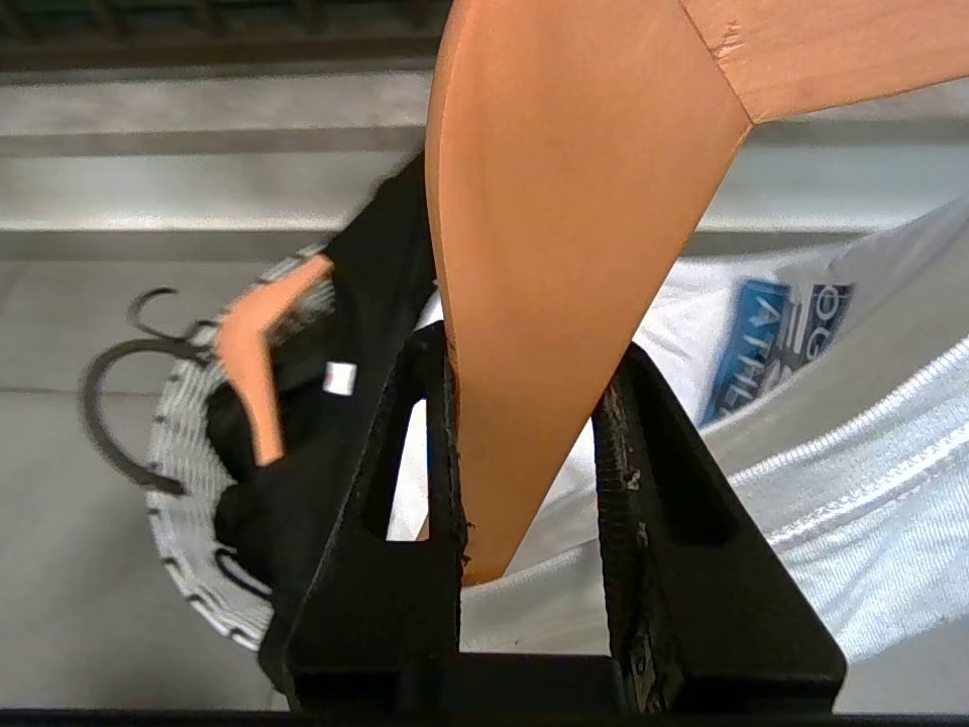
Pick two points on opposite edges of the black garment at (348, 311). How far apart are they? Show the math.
Physical size: about 37.4 cm
Edges: (241, 563), (412, 161)
Size in the image = sqrt((412 - 241)^2 + (563 - 161)^2) = 437 px
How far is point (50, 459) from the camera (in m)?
0.906
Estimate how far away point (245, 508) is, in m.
0.540
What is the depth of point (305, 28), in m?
0.762
